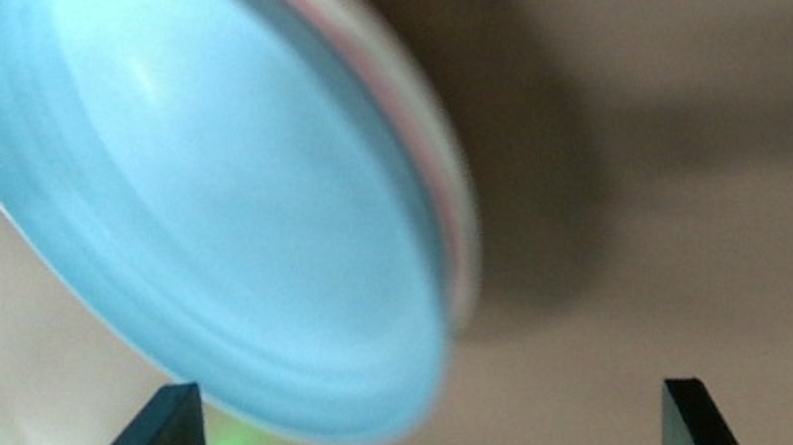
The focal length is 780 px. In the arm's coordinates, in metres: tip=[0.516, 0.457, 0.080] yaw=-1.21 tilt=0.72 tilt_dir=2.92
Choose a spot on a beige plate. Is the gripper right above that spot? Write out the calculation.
Beige plate: pixel (465, 236)
Where the gripper would land: (568, 157)
Gap right in the image ≈ -0.021 m
Gap up in the image ≈ -0.018 m
Image right, in the arm's axes = (cos(yaw), sin(yaw)) = (cos(-1.21), sin(-1.21)) = (0.353, -0.936)
Image up, in the arm's axes = (-sin(yaw), cos(yaw)) = (0.936, 0.353)
Move = gap right × image right + gap up × image up = -0.021 × (0.353, -0.936) + (-0.018) × (0.936, 0.353) = (-0.024, 0.013) m
Goal = tip + move = (0.516, 0.457) + (-0.024, 0.013) = (0.492, 0.470) m
Distance to move = √((-0.024)² + 0.013²) = 0.027 m
Lined up (within 0.02 m)? 0.027 ≥ 0.02, so no
